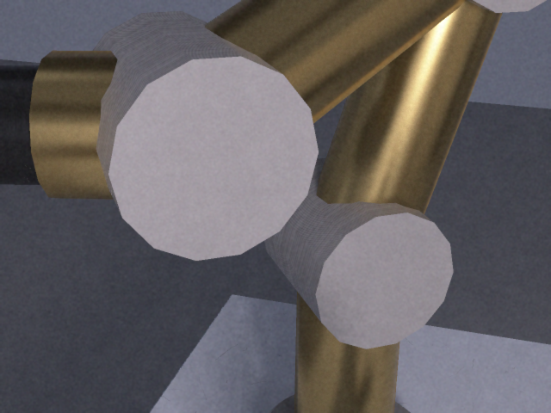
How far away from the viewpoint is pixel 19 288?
2856 millimetres

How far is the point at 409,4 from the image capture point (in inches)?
18.62

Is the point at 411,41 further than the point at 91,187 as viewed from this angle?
Yes

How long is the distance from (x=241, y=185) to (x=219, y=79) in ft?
0.174

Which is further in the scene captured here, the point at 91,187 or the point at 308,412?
the point at 308,412

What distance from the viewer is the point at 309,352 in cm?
62.0

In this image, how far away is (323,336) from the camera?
1.988ft

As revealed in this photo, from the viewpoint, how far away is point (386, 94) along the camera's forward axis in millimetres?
547

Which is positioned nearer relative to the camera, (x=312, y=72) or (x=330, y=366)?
(x=312, y=72)

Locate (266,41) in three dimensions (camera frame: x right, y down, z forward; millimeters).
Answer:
(-5, -82, 429)

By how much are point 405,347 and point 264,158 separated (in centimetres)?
49.7

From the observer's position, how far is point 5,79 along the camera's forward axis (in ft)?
1.404

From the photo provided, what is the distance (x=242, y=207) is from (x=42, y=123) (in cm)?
10.4

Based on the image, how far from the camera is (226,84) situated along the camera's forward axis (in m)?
0.384

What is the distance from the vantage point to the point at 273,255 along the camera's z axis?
635 millimetres

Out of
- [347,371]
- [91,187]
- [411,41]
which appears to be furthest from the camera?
[347,371]

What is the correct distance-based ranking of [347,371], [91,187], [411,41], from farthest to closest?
1. [347,371]
2. [411,41]
3. [91,187]

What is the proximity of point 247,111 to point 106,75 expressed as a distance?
0.248 feet

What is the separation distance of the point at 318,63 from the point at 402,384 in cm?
43.9

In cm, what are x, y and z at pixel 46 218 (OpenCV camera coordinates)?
(-89.5, 4.9, 336.6)

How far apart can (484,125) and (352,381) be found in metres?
4.055

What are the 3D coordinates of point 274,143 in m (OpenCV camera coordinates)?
(-0.001, -0.030, 0.404)

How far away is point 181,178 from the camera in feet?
1.294
